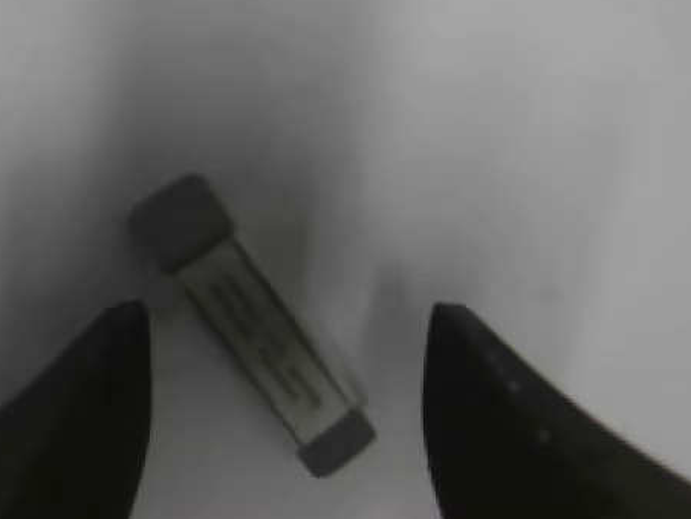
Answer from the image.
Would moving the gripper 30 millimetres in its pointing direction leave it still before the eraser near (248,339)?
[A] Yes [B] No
B
